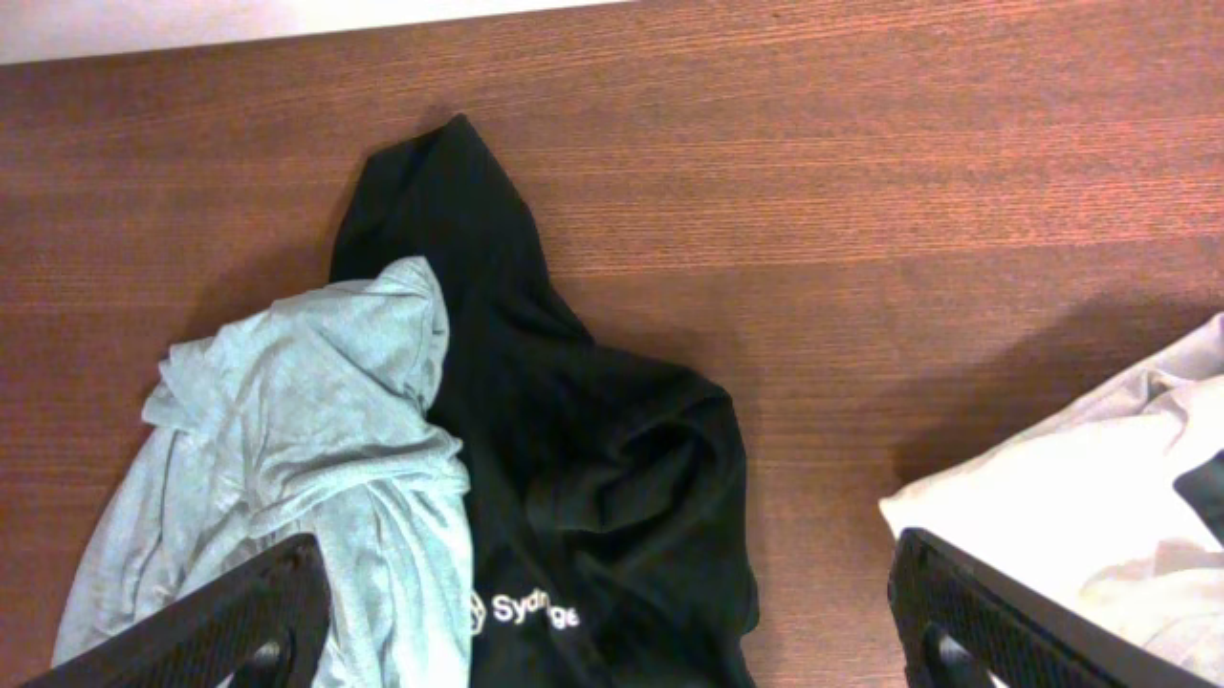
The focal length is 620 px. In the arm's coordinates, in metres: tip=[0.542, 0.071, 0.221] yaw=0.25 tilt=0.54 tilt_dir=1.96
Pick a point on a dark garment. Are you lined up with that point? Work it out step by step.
Dark garment: pixel (597, 429)
Where the gripper would land: (645, 453)
Offset right in the image: about -0.023 m
Offset up in the image: about 0.009 m
Image right, in the arm's axes = (cos(yaw), sin(yaw)) = (cos(0.25), sin(0.25)) = (0.969, 0.247)
Image up, in the arm's axes = (-sin(yaw), cos(yaw)) = (-0.247, 0.969)
Move = offset right * image right + offset up * image up = -0.023 * (0.969, 0.247) + 0.009 * (-0.247, 0.969) = (-0.025, 0.003) m
New position = tip + move = (0.542, 0.071) + (-0.025, 0.003) = (0.517, 0.074) m
Length of the move = sqrt((-0.025)^2 + 0.003^2) = 0.025 m
Lined up (within 0.02 m)? 0.025 >= 0.02, so no
